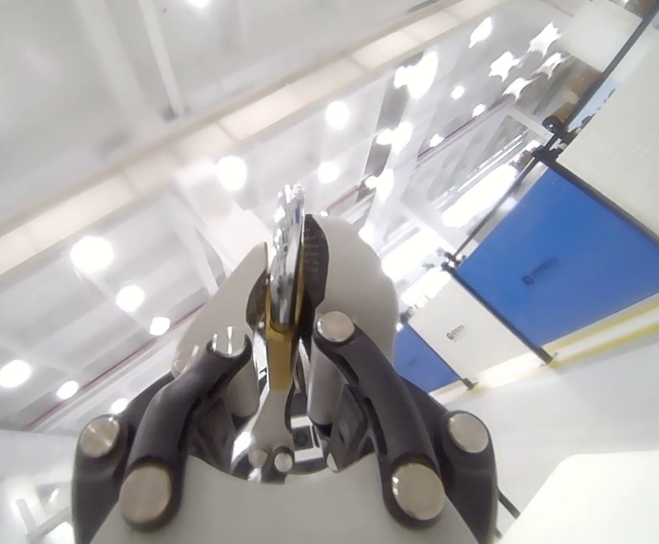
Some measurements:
Prompt: What's farther from the viewpoint: point 526,453 or point 201,104?
Response: Point 201,104.

Prompt: What's the range from the camera to point 70,28?
Response: 2.06 m.

Prompt: Depth-wise, which is further back, point 537,285 or point 470,120?
Response: Point 470,120.

Prompt: Tell me: point 529,375 or point 7,108, which is nearer the camera?
Response: Point 7,108.

